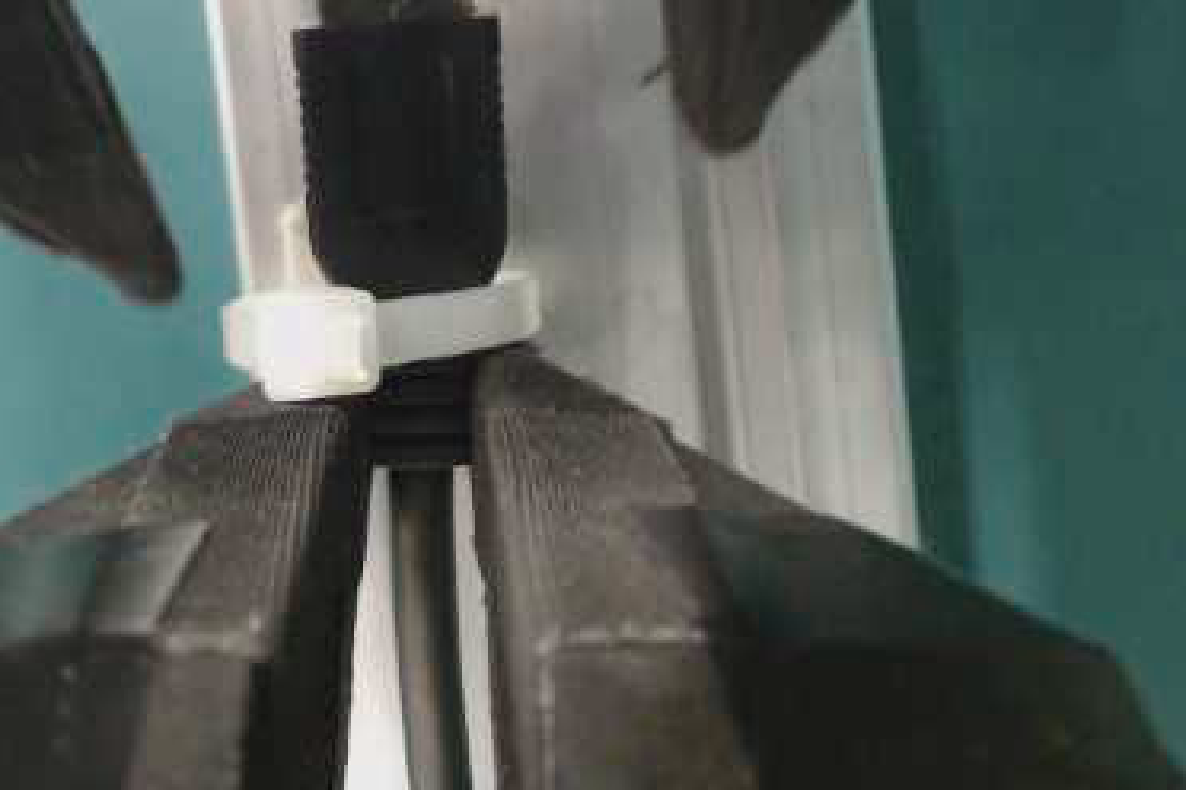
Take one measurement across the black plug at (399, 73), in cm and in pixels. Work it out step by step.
Actual span ≈ 1.5 cm
Edges: (300, 82), (497, 66)
Span in the image = √((497 - 300)² + (82 - 66)²) = 198 px
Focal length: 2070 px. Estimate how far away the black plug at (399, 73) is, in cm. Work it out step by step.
Distance from the camera = focal length × actual span / span in the image = 2070 × 1.5 / 198 = 15.7 cm
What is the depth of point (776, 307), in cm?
19.9
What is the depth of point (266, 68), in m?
0.191
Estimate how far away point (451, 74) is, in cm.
15.5
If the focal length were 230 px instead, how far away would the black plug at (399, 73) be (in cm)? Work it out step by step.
Distance from the camera = focal length × actual span / span in the image = 230 × 1.5 / 198 = 1.7 cm
